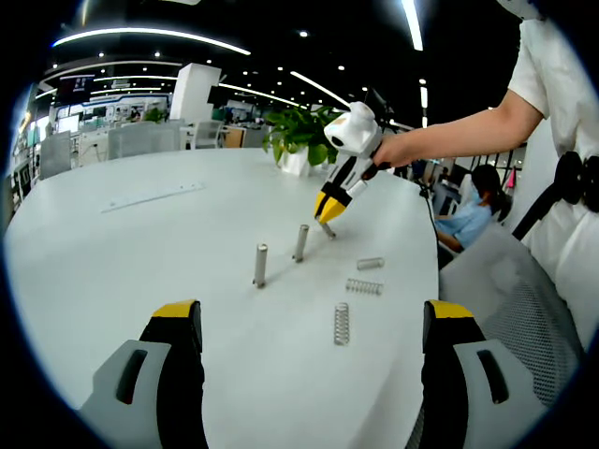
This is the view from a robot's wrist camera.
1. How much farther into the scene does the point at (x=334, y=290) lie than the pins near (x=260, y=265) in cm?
4.1 centimetres
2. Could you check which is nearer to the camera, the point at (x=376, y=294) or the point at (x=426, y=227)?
The point at (x=376, y=294)
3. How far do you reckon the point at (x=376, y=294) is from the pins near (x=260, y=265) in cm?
16.7 centimetres
